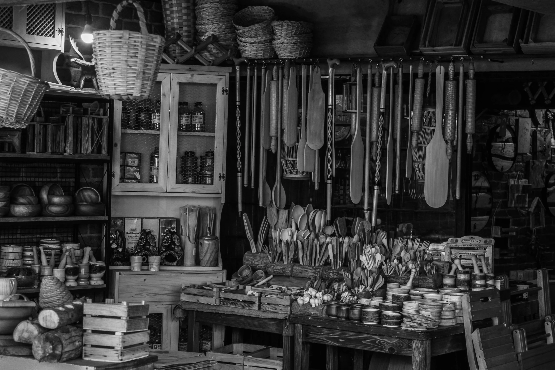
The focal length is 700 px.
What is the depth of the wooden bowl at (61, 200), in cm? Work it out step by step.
Endpoints: (47, 199), (72, 199)
Actual size ~ 17.0 cm
Apparent size = 72 - 47 = 25 px
Depth = focal length * actual size / apparent size = 700 * 17.0 / 25 = 476.0 cm
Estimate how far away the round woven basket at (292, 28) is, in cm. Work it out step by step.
Endpoints: (272, 27), (312, 27)
Actual size ~ 29.0 cm
Apparent size = 312 - 272 = 40 px
Depth = focal length * actual size / apparent size = 700 * 29.0 / 40 = 507.5 cm
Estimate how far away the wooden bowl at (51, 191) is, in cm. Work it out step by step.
Endpoints: (40, 200), (61, 187)
Actual size ~ 17.3 cm
Apparent size = sqrt((61 - 40)**2 + (200 - 187)**2) = 25 px
Depth = focal length * actual size / apparent size = 700 * 17.3 / 25 = 484.4 cm
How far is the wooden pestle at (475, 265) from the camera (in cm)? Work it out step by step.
Endpoints: (472, 255), (477, 273)
Actual size ~ 11.6 cm
Apparent size = sqrt((477 - 472)**2 + (273 - 255)**2) = 19 px
Depth = focal length * actual size / apparent size = 700 * 11.6 / 19 = 427.4 cm
